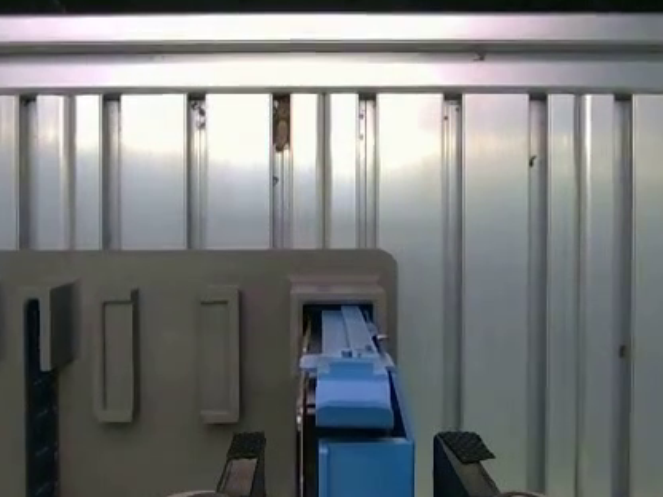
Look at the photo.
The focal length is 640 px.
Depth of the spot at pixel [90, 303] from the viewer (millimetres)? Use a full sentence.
The spot at pixel [90, 303] is at a depth of 286mm.
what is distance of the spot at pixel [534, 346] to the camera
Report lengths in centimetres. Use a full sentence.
Seen from the camera, the spot at pixel [534, 346] lies at a depth of 30.5cm.
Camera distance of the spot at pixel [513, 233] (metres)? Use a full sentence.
From the lens, the spot at pixel [513, 233] is about 0.300m away.
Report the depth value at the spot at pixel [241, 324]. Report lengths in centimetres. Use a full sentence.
Relative to the camera, the spot at pixel [241, 324] sits at a depth of 28.9cm.
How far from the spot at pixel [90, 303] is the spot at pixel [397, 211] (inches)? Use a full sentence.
The spot at pixel [397, 211] and the spot at pixel [90, 303] are 5.8in apart.
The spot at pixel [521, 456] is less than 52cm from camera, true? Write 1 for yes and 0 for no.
1
